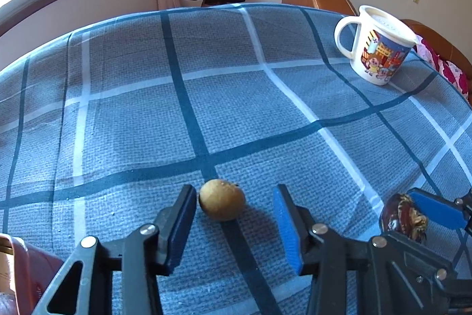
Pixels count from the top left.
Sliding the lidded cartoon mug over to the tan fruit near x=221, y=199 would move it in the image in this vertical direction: down.
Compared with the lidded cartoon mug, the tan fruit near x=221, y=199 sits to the left in the photo.
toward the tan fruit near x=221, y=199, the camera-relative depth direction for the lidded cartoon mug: closer
